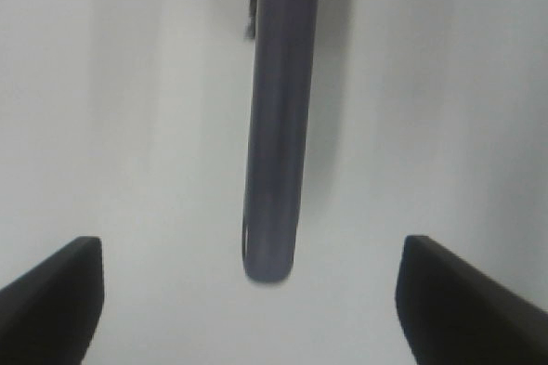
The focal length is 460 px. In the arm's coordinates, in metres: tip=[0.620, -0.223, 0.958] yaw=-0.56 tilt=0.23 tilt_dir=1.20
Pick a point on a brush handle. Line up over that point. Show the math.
Brush handle: at (279, 127)
Spot straight below the gripper: (255, 186)
Gap right in the image: about 0.011 m
Gap up in the image: about 0.028 m
Image right, in the arm's axes = (cos(yaw), sin(yaw)) = (cos(-0.56), sin(-0.56)) = (0.847, -0.531)
Image up, in the arm's axes = (-sin(yaw), cos(yaw)) = (0.531, 0.847)
Move = gap right * image right + gap up * image up = 0.011 * (0.847, -0.531) + 0.028 * (0.531, 0.847) = (0.024, 0.018) m
Target = tip + move = (0.620, -0.223) + (0.024, 0.018) = (0.644, -0.205) m
Length of the move = sqrt(0.024^2 + 0.018^2) = 0.030 m
Lined up before moving (within 0.02 m)? 0.030 >= 0.02, so no
